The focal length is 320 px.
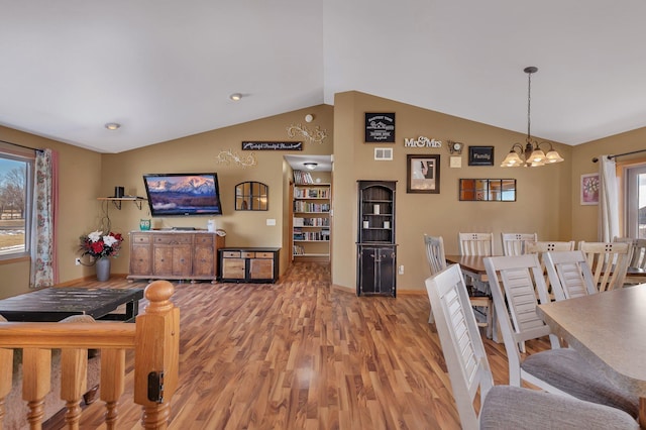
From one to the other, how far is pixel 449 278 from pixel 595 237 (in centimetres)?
512

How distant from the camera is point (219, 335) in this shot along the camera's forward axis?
318 centimetres

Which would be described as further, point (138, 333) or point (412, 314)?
point (412, 314)

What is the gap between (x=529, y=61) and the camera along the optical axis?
3.37m

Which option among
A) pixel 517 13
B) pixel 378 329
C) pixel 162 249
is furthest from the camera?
pixel 162 249

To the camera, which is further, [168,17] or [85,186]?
[85,186]

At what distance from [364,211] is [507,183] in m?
2.31

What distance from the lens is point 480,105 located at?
4.54m

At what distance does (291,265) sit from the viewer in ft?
24.9

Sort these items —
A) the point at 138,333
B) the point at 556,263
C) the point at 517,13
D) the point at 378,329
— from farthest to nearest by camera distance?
the point at 378,329 → the point at 517,13 → the point at 556,263 → the point at 138,333

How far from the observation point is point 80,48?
313cm

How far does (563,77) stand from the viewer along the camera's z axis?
11.5 feet

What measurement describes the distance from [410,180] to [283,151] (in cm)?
245

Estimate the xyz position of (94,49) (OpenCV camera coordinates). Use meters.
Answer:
(-2.27, -1.64, 3.18)

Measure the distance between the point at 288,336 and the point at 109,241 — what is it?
4281 millimetres

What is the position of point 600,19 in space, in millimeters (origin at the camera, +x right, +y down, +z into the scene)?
(2290, -1614, 2645)

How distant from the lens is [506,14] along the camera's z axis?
2.78m

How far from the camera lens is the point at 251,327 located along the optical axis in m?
3.43

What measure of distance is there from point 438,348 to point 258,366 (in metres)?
1.59

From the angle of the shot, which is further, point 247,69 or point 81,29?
point 247,69

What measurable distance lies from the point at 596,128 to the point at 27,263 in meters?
8.37

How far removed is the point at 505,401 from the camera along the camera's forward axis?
95cm

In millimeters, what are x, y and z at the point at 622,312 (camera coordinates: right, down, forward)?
(1093, 356, 1168)
